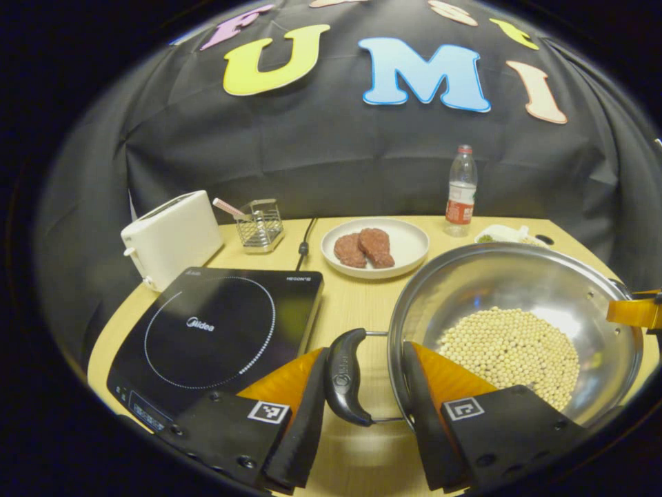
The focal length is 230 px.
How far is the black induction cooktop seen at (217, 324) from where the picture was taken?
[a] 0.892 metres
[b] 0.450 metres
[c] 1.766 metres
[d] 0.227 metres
[d]

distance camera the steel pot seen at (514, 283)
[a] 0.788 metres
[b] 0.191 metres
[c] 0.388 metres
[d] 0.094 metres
[b]

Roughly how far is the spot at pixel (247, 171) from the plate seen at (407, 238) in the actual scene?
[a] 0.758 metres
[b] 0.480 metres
[b]

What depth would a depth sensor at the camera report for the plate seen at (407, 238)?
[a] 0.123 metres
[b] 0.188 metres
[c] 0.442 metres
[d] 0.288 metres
[c]

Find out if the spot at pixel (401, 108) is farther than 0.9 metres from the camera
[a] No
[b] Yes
[a]

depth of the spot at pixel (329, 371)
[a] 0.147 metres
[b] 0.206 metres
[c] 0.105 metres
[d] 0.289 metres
[c]

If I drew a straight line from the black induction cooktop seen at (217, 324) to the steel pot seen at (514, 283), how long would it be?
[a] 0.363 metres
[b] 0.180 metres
[a]

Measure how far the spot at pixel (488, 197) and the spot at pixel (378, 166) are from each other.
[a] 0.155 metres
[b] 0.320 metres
[b]

